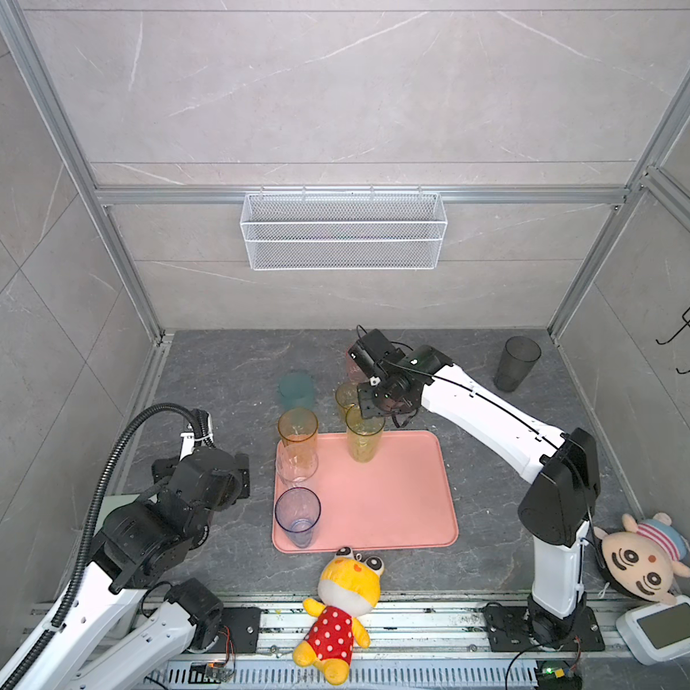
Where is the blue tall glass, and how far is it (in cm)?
(299, 513), 79.5 cm
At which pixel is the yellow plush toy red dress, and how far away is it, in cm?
(349, 585), 72.7 cm
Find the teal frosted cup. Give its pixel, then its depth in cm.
(291, 386), 97.7 cm
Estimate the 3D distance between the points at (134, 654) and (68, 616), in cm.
19.5
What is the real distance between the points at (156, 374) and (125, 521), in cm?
77.5
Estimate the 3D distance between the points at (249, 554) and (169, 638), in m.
0.25
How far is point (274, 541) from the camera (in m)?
0.84
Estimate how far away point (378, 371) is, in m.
0.65
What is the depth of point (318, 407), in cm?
106.6
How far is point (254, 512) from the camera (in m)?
0.90
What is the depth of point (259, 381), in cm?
112.0
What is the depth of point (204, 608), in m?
0.65
